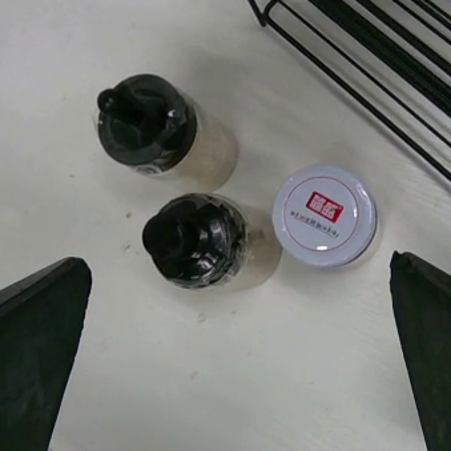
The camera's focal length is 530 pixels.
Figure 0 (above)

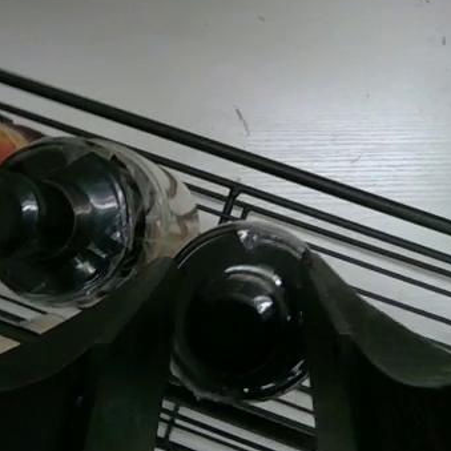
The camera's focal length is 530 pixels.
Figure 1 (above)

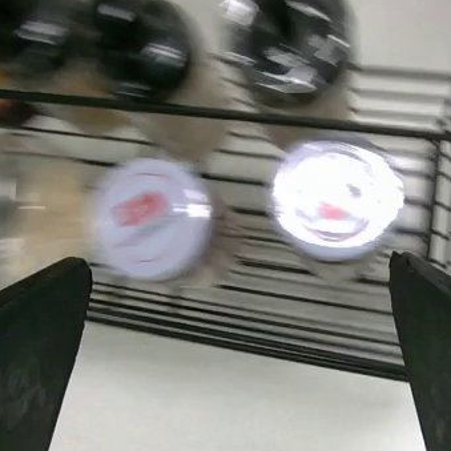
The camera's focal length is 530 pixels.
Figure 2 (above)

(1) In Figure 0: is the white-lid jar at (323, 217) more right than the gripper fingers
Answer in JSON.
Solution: {"estimate": true}
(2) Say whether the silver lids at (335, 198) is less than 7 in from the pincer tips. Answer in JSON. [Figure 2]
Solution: {"estimate": true}
